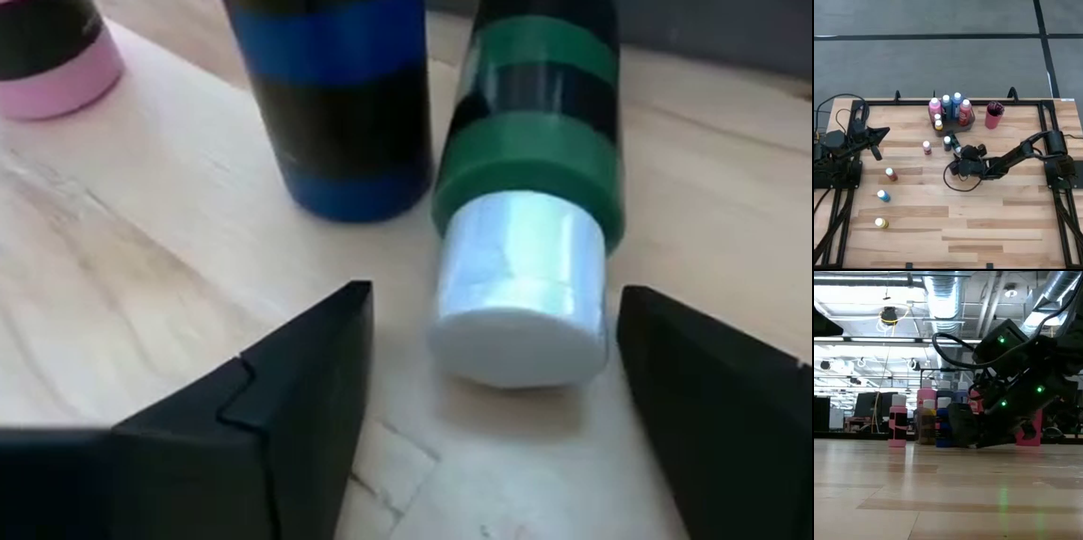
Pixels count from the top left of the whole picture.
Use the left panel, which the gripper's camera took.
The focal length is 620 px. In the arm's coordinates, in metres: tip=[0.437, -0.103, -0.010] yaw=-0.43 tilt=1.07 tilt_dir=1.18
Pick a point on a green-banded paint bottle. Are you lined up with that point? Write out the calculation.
Green-banded paint bottle: at (528, 127)
Where the gripper would land if it went straight down: (504, 308)
Offset right in the image ≈ 0.005 m
Offset up in the image ≈ 0.019 m
Image right, in the arm's axes = (cos(yaw), sin(yaw)) = (cos(-0.43), sin(-0.43)) = (0.909, -0.417)
Image up, in the arm's axes = (-sin(yaw), cos(yaw)) = (0.417, 0.909)
Move = offset right × image right + offset up × image up = 0.005 × (0.909, -0.417) + 0.019 × (0.417, 0.909) = (0.012, 0.015) m
New position = tip + move = (0.437, -0.103) + (0.012, 0.015) = (0.449, -0.088) m
Length of the move = √(0.012² + 0.015²) = 0.019 m
Lined up (within 0.02 m)? 0.019 < 0.02, so yes
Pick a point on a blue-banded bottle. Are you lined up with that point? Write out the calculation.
Blue-banded bottle: at (318, 52)
Where the gripper would land if it went straight down: (504, 308)
Offset right in the image ≈ -0.028 m
Offset up in the image ≈ 0.023 m
Image right, in the arm's axes = (cos(yaw), sin(yaw)) = (cos(-0.43), sin(-0.43)) = (0.909, -0.417)
Image up, in the arm's axes = (-sin(yaw), cos(yaw)) = (0.417, 0.909)
Move = offset right × image right + offset up × image up = -0.028 × (0.909, -0.417) + 0.023 × (0.417, 0.909) = (-0.016, 0.033) m
New position = tip + move = (0.437, -0.103) + (-0.016, 0.033) = (0.421, -0.070) m
Length of the move = √((-0.016)² + 0.033²) = 0.037 m
Lined up (within 0.02 m)? 0.037 ≥ 0.02, so no
